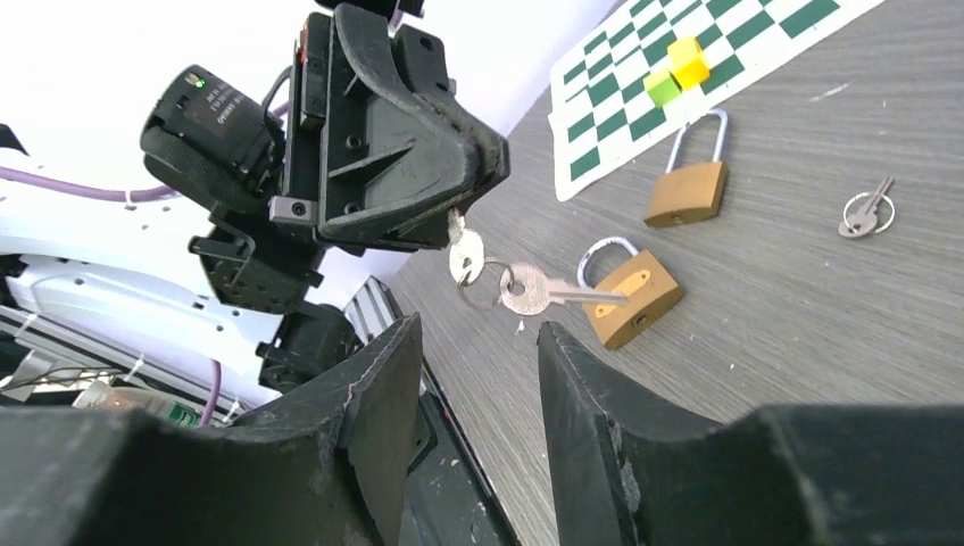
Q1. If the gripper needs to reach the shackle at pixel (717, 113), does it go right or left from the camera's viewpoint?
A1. Right

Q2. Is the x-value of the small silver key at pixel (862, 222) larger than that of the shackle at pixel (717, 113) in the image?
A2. Yes

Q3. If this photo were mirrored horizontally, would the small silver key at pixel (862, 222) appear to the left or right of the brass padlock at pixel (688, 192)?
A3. Left

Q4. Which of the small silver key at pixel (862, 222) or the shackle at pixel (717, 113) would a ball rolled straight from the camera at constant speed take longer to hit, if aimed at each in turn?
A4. The shackle

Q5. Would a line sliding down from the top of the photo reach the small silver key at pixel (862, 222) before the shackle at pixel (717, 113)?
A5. No

